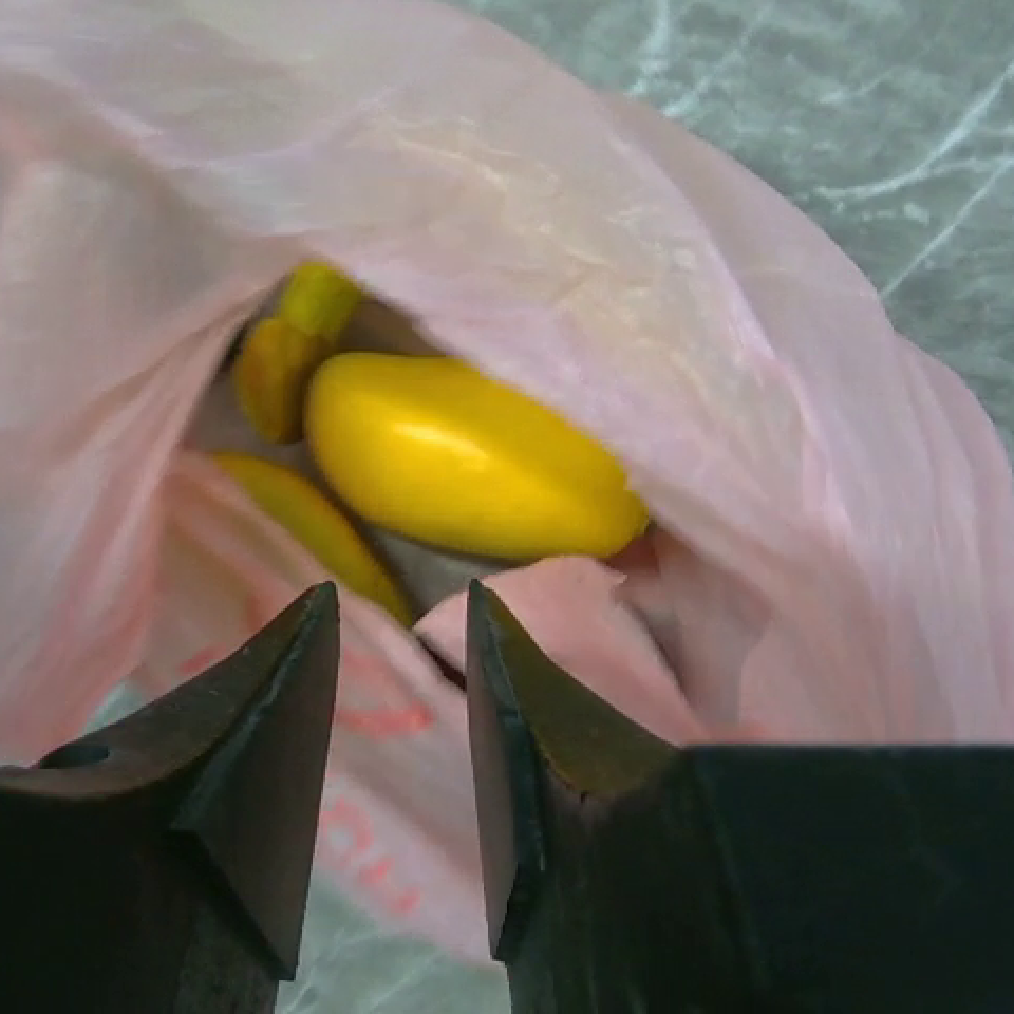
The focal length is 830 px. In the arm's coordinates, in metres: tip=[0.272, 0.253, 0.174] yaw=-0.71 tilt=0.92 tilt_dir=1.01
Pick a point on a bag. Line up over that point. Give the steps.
Bag: at (77, 184)
Where the gripper would land: (505, 565)
Offset right in the image ≈ -0.083 m
Offset up in the image ≈ 0.093 m
Image right, in the arm's axes = (cos(yaw), sin(yaw)) = (cos(-0.71), sin(-0.71)) = (0.758, -0.652)
Image up, in the arm's axes = (-sin(yaw), cos(yaw)) = (0.652, 0.758)
Move = offset right * image right + offset up * image up = -0.083 * (0.758, -0.652) + 0.093 * (0.652, 0.758) = (-0.002, 0.125) m
Goal = tip + move = (0.272, 0.253) + (-0.002, 0.125) = (0.270, 0.378) m
Distance to move = sqrt((-0.002)^2 + 0.125^2) = 0.125 m
Lined up before the move (within 0.02 m)? 0.125 >= 0.02, so no
